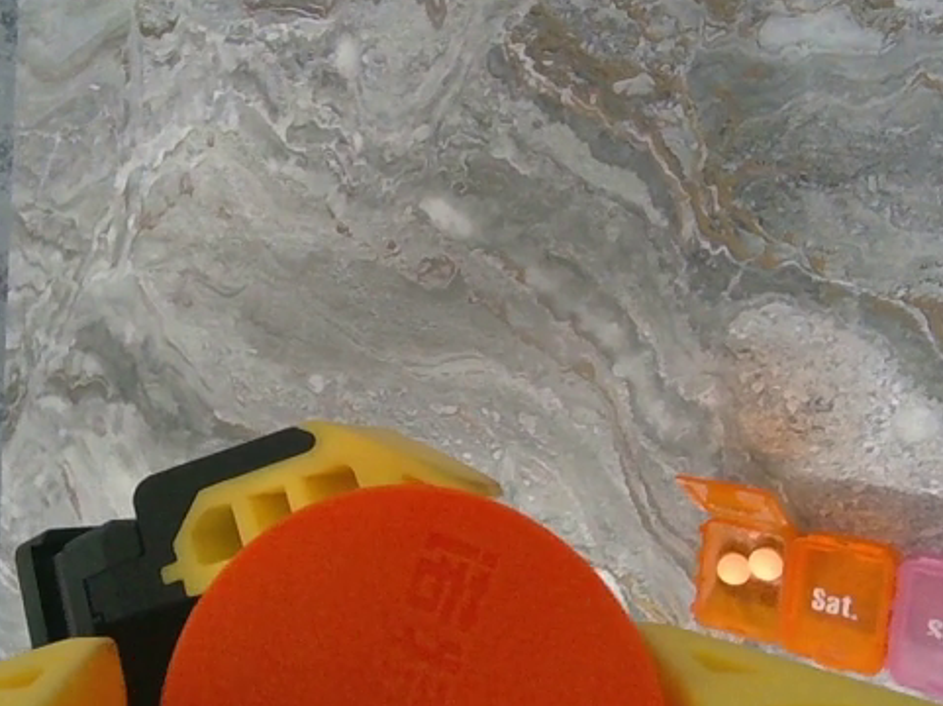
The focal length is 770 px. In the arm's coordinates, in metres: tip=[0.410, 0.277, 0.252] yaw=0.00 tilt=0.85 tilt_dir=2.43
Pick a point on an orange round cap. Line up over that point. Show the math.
Orange round cap: pixel (408, 671)
Where the gripper would land: (366, 669)
Error right in the picture ≈ 0.016 m
Error up in the picture ≈ 0.006 m
Picture right, in the arm's axes = (cos(yaw), sin(yaw)) = (cos(0.00), sin(0.00)) = (1.000, 0.000)
Picture up, in the arm's axes = (-sin(yaw), cos(yaw)) = (0.000, 1.000)
Move = error right × picture right + error up × picture up = 0.016 × (1.000, 0.000) + 0.006 × (0.000, 1.000) = (0.016, 0.006) m
New position = tip + move = (0.410, 0.277) + (0.016, 0.006) = (0.426, 0.283) m
Length of the move = √(0.016² + 0.006²) = 0.017 m
Lined up to begin with (within 0.02 m)? 0.017 < 0.02, so yes
